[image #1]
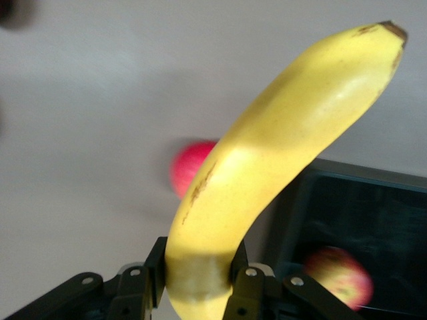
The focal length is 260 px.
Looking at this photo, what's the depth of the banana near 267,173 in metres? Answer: The banana near 267,173 sits about 0.103 m away.
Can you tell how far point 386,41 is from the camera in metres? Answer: It's 0.089 m away.
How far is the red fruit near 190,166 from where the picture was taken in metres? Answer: 0.276 m from the camera.
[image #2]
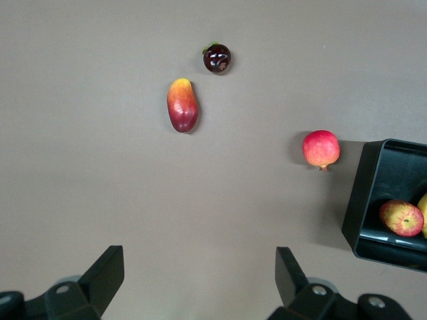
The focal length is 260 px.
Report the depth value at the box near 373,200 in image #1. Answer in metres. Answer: The camera is 0.350 m from the box near 373,200 in image #1.
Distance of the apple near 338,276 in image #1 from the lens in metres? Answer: Its depth is about 0.309 m.
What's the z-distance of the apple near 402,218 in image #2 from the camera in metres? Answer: The depth is 0.523 m.
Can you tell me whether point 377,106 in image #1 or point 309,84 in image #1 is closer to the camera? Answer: The nearer one is point 309,84 in image #1.
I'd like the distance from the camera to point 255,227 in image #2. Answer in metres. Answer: 0.637 m or so.
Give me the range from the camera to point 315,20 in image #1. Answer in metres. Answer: Maybe 0.292 m.
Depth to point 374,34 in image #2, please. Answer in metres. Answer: It's 0.550 m away.
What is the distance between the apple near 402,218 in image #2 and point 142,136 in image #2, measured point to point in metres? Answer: Straight line: 0.606 m.
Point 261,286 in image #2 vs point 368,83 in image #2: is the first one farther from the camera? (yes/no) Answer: yes
